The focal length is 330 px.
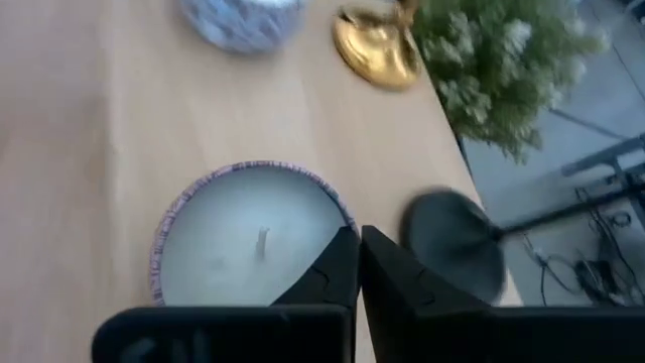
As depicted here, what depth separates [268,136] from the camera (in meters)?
0.16

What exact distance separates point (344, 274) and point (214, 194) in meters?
0.05

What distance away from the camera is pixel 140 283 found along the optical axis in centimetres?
10.8

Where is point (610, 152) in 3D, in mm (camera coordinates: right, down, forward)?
(2008, -209, 2254)

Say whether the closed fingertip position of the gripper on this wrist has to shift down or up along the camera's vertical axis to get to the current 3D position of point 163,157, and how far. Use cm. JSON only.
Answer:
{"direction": "up", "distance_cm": 2.8}

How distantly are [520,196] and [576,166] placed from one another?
0.73 meters

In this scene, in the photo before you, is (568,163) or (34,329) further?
(568,163)

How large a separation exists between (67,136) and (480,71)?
32.7 cm

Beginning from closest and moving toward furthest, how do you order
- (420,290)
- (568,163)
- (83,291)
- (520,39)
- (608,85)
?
(420,290) → (83,291) → (520,39) → (568,163) → (608,85)

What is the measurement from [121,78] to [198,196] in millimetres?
73

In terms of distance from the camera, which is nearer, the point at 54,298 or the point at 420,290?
the point at 420,290

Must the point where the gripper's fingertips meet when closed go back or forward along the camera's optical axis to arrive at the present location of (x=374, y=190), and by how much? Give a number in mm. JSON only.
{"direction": "forward", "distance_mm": 62}

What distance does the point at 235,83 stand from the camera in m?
0.16

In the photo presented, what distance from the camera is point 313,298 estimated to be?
60 mm

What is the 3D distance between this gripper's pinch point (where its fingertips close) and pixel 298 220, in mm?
19

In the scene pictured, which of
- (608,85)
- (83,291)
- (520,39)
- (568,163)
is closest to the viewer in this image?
(83,291)

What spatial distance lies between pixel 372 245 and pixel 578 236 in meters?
2.59

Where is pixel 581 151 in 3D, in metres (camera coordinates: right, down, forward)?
(1.883, -0.226, 2.353)

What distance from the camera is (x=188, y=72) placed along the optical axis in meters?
0.15

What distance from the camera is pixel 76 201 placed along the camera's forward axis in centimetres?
23.5

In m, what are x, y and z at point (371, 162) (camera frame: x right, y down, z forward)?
(0.027, -0.011, 0.179)

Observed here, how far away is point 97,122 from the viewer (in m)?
0.26

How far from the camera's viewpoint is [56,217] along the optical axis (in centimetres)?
22.7

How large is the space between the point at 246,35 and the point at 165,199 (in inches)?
3.36

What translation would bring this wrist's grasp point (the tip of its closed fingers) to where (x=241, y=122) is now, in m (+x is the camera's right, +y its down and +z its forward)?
(-0.048, -0.047, 0.044)

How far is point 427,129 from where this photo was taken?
0.21 meters

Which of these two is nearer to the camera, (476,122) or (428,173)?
(428,173)
